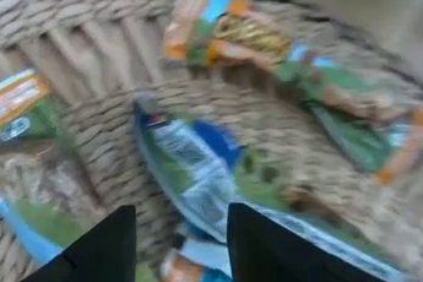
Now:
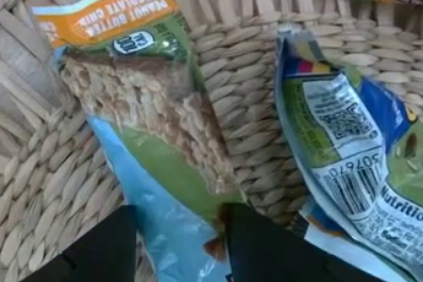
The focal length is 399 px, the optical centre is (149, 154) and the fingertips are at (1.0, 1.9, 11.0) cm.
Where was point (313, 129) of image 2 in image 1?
[171, 163]
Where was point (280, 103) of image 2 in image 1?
[144, 149]
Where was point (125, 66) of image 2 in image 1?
[8, 151]
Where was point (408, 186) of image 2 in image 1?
[253, 194]
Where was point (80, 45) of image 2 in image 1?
out of view
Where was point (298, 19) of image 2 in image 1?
[152, 86]
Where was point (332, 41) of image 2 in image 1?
[180, 98]
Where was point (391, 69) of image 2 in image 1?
[228, 113]
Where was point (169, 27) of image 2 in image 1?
[43, 109]
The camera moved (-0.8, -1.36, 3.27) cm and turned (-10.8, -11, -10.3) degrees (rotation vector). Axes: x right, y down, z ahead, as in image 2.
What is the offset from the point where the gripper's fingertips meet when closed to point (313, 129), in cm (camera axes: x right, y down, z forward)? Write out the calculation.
Same point in image 1: (171, 163)
Lens distortion: small
With the camera's turn undone = (171, 163) rotated by (10.8, 11, 10.3) degrees = (255, 98)
Shift in x = 255 − 313 = -58 px
Pixels from centre = 255 − 149 = 106 px
Depth = (focal length × move right − pixels from centre × move ahead) / shift = (399 × (-0.8) − 106 × 3.27) / (-58) = (-319.2 − 346.62) / (-58) = -665.82 / (-58) = 11.5 cm
Right of the camera = (x − centre x) × depth / focal length = (313 − 149) × 11.5 / 399 = 4.7 cm
Down from the camera = (y − centre y) × depth / focal length = (129 − 154) × 11.5 / 399 = -0.7 cm
From the fingertips = (right, down, depth) − fingertips = (4.7, -0.7, 11.5) − (1.0, 1.9, 11.0) = (3.7, -2.6, 0.5) cm
Is that point where the fingertips would close? no
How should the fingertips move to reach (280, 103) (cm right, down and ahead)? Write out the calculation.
Same point in image 1: (144, 149)
Lens distortion: small
With the camera's turn undone = (144, 149) rotated by (10.8, 11, 10.3) degrees = (230, 78)
Shift in x = 230 − 280 = -50 px
Pixels from centre = 230 − 149 = 81 px
Depth = (focal length × move right − pixels from centre × move ahead) / shift = (399 × (-0.8) − 81 × 3.27) / (-50) = (-319.2 − 264.87) / (-50) = -584.07 / (-50) = 11.7 cm
Right of the camera = (x − centre x) × depth / focal length = (280 − 149) × 11.7 / 399 = 3.8 cm
Down from the camera = (y − centre y) × depth / focal length = (103 − 154) × 11.7 / 399 = -1.5 cm
From the fingertips = (right, down, depth) − fingertips = (3.8, -1.5, 11.7) − (1.0, 1.9, 11.0) = (2.8, -3.4, 0.7) cm
Is that point where the fingertips would close? no
